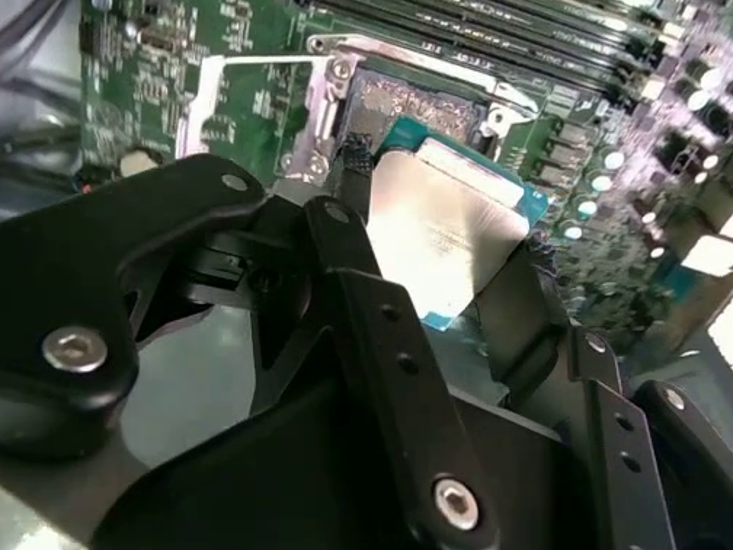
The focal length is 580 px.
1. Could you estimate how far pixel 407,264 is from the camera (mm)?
154 mm
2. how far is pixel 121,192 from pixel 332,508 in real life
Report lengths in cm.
5.6 cm
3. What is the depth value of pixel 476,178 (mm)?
139 mm
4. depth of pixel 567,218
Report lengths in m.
0.279 m
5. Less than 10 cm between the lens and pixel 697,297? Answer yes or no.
no
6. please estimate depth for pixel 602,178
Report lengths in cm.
25.8 cm
